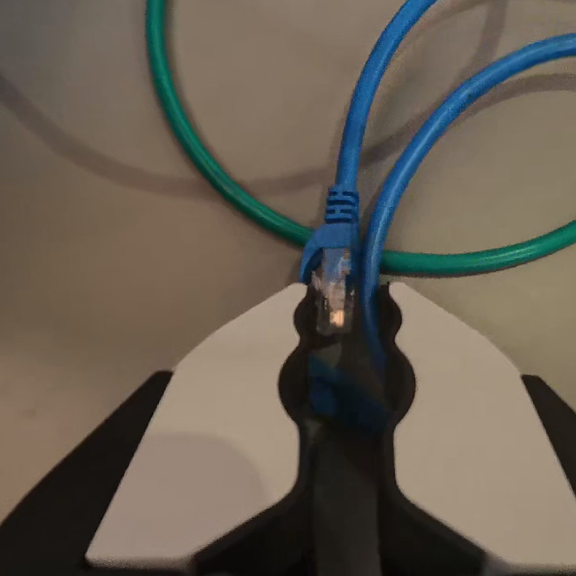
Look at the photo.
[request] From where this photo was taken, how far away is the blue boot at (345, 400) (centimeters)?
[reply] Somewhere near 13.7 cm.
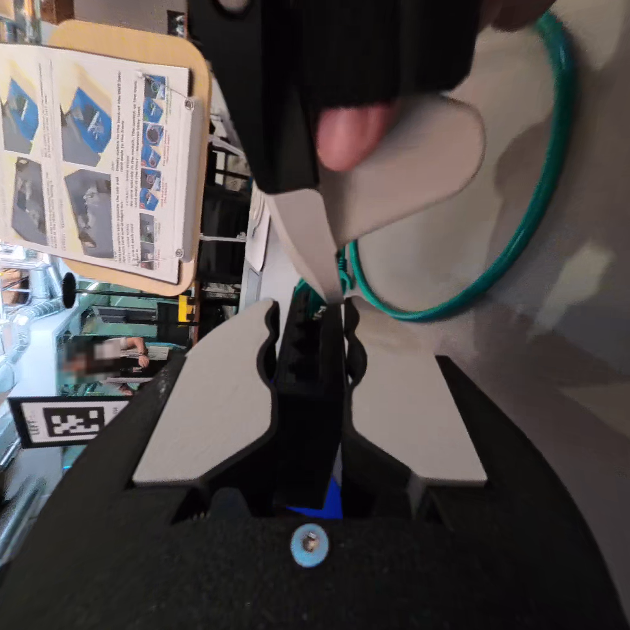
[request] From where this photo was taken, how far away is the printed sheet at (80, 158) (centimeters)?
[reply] Somewhere near 47.0 cm.
